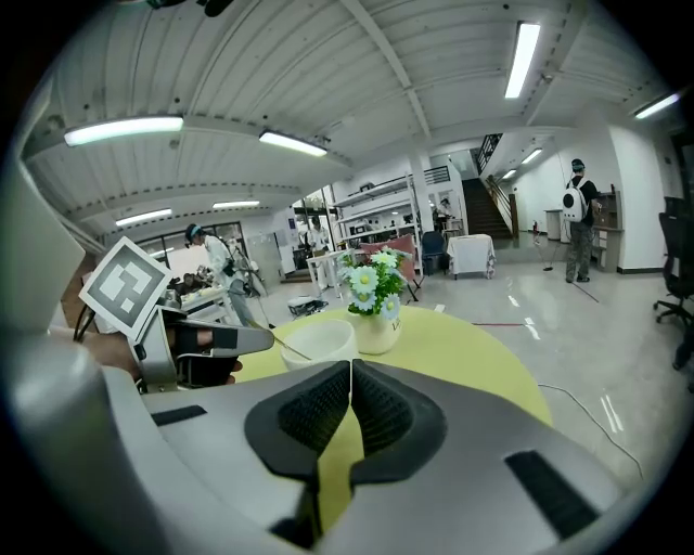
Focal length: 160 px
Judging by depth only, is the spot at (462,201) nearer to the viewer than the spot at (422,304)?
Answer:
no
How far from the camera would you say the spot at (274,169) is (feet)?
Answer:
10.6 feet, roughly.
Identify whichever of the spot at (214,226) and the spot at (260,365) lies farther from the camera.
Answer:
The spot at (214,226), by depth.
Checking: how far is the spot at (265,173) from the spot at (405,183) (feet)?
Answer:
About 10.6 feet apart.
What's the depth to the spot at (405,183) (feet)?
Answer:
Its depth is about 9.8 feet.
